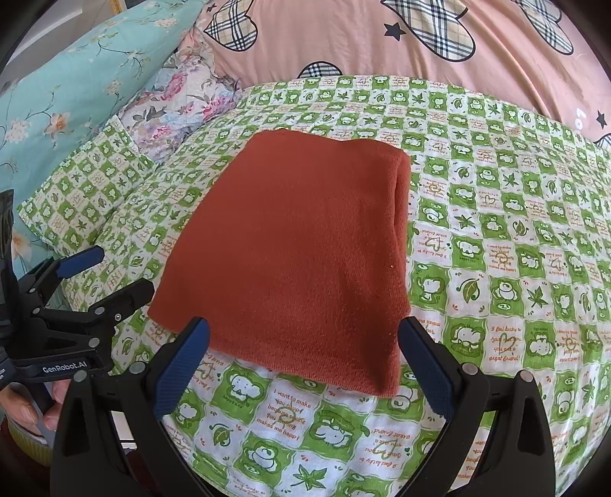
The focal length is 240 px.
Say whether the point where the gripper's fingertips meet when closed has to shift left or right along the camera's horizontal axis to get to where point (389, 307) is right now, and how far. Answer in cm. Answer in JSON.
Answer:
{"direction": "right", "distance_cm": 5.7}

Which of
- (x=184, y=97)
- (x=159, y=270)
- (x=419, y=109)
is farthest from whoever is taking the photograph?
(x=184, y=97)

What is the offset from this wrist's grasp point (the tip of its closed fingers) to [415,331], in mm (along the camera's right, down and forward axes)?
(51, 0, -34)

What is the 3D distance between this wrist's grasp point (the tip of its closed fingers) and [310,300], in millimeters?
48

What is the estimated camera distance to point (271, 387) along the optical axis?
16.4 cm

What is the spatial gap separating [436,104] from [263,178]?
377 millimetres

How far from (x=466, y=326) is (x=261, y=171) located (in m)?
0.272

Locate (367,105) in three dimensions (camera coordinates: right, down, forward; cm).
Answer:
(13.0, -29.2, 39.0)

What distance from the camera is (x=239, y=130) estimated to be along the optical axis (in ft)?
1.499

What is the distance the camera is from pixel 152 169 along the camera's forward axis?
0.513 meters

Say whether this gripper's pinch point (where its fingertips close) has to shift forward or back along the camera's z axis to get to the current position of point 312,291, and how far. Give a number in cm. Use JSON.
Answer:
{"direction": "forward", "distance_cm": 5.1}

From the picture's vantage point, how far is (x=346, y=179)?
0.781 feet

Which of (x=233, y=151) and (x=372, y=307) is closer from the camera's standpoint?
(x=372, y=307)

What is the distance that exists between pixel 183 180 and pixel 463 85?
606 mm

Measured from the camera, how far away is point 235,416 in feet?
0.492

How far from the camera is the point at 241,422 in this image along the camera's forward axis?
14.6cm

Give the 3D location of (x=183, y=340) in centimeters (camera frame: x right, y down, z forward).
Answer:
(-5.1, 3.7, 8.6)

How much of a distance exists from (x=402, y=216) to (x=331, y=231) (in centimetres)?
6.5

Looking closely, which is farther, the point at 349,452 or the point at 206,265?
the point at 206,265

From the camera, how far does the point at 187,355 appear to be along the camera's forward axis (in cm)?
8.4

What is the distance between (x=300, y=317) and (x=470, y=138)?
1.278 feet

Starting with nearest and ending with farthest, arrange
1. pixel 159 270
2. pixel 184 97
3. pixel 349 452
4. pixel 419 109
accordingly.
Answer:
pixel 349 452 < pixel 159 270 < pixel 419 109 < pixel 184 97

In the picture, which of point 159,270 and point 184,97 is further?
point 184,97

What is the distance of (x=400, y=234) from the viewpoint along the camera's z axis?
0.183 m

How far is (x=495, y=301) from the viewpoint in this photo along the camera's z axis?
0.155 metres

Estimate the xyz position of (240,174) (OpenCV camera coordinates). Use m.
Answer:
(-0.077, -0.096, 0.274)

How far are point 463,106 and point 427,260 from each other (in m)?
0.363
